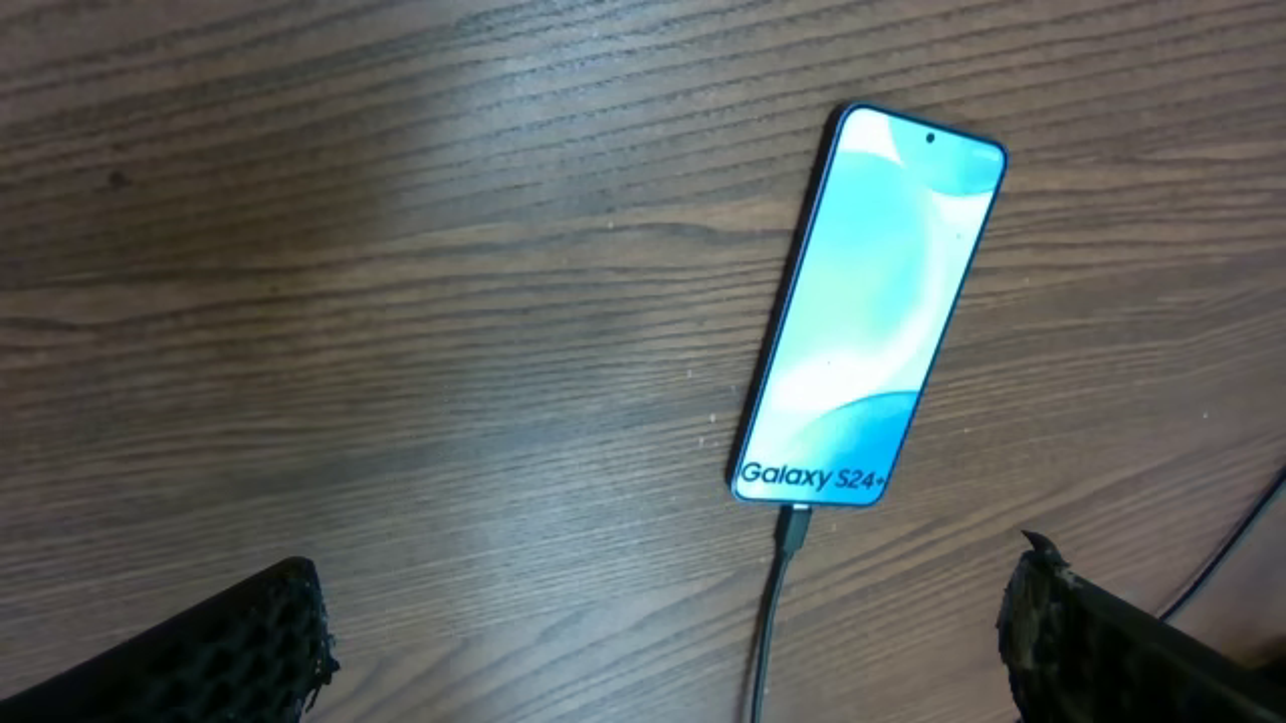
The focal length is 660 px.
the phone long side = 6 inches
